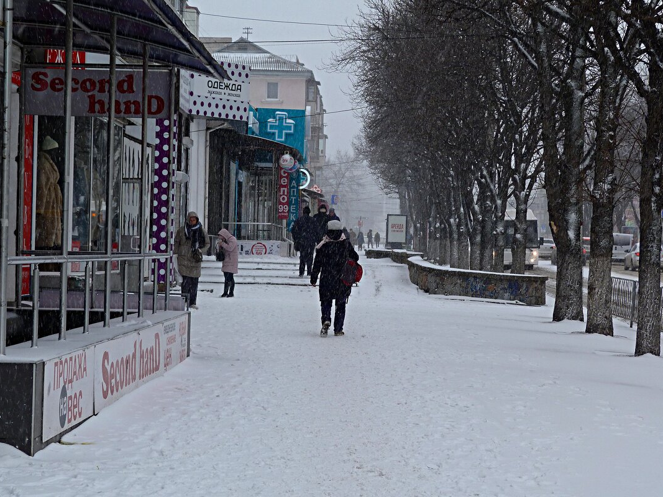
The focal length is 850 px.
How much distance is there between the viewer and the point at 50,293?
9.45 metres

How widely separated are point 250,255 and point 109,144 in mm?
21085

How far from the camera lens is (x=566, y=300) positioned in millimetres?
16070

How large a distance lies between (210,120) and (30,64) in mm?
18569

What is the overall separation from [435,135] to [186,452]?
69.9ft

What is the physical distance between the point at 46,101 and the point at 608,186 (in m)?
8.97

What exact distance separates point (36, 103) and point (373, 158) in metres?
51.3

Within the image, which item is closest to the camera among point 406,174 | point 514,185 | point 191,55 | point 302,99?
point 191,55

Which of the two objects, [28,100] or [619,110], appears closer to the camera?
[28,100]

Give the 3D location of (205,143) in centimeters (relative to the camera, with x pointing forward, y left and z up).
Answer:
(2751, 407, 338)

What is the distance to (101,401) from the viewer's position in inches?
250

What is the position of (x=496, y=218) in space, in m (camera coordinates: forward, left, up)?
(25.72, -5.00, 0.91)

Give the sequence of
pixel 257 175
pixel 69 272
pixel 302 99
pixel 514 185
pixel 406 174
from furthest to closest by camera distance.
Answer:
pixel 302 99 → pixel 406 174 → pixel 257 175 → pixel 514 185 → pixel 69 272

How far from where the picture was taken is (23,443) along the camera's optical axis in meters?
5.10

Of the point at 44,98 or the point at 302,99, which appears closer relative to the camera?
the point at 44,98

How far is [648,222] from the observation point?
421 inches

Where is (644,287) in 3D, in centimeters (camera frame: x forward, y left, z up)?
(1078, -397, -50)

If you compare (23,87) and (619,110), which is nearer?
(23,87)

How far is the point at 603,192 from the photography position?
13492 millimetres

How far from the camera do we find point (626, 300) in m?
17.4

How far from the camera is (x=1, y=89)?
1031cm

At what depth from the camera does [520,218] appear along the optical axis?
2224cm

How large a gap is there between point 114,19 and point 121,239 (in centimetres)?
819
